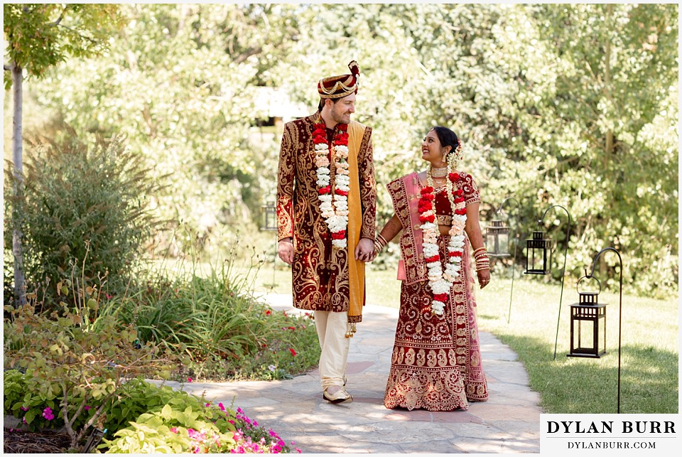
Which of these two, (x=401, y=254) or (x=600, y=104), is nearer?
(x=401, y=254)

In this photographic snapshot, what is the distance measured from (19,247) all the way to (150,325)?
6.21 feet

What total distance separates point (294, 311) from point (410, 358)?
405cm

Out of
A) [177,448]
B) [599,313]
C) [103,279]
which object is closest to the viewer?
[177,448]

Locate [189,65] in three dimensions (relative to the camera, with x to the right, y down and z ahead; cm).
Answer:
(-282, -302, 1452)

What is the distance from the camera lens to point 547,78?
37.4ft

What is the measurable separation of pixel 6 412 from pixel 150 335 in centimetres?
198

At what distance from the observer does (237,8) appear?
17.2 metres

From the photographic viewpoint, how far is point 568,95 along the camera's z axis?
1209 centimetres

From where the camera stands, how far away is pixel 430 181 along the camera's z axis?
16.4 ft

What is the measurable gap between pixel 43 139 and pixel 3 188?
3.83ft

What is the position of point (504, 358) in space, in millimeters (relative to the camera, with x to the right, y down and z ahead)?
(1365, 1088, 6543)

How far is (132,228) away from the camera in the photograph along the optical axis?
23.8 feet

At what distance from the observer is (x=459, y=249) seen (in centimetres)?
493

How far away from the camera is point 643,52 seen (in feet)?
36.4

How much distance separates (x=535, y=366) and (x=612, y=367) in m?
0.61

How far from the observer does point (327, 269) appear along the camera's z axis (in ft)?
16.1

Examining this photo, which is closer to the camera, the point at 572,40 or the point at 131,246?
the point at 131,246

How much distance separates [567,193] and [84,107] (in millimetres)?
9074

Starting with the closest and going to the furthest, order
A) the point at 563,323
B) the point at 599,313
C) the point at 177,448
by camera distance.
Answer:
the point at 177,448
the point at 599,313
the point at 563,323

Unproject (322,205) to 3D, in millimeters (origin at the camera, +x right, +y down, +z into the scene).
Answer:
(-118, -142, 4883)

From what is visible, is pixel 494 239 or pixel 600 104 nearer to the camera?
pixel 494 239

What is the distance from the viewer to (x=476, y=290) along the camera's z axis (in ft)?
36.0
